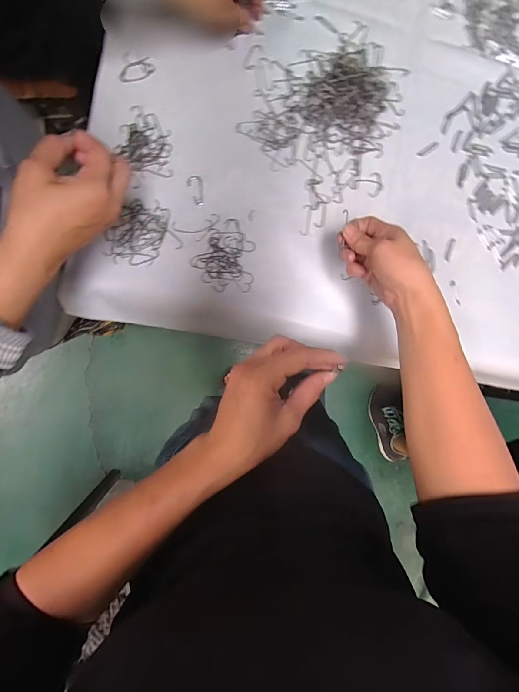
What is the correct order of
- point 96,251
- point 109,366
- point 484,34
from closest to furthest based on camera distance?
point 96,251 → point 484,34 → point 109,366

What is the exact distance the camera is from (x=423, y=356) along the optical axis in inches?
12.83

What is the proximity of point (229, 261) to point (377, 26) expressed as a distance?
369 mm

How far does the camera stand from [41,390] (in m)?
1.18

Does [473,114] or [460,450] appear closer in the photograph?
[460,450]

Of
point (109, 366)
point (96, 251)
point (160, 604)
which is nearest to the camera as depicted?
point (160, 604)

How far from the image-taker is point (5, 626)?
0.752 ft

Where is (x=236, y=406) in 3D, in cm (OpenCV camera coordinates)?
(-1.7, 4.5, 25.8)

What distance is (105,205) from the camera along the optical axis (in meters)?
0.29

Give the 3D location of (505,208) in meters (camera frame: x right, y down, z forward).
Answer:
(0.342, -0.191, 0.483)

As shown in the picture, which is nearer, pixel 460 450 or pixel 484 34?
pixel 460 450

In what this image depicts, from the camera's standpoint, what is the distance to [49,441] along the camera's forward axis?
118.8 centimetres

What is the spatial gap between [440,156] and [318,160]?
17.1cm

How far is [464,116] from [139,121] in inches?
17.04

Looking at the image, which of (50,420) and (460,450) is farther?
(50,420)

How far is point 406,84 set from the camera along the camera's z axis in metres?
0.47

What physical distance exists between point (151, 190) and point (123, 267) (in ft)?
0.34

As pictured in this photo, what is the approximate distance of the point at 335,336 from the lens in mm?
470

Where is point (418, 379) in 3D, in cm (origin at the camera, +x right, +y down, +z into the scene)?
(14.7, 3.1, 32.2)

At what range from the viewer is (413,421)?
0.33 meters

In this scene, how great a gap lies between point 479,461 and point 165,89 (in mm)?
535

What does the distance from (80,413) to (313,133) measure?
43.81 inches

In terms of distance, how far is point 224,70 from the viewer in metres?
0.44
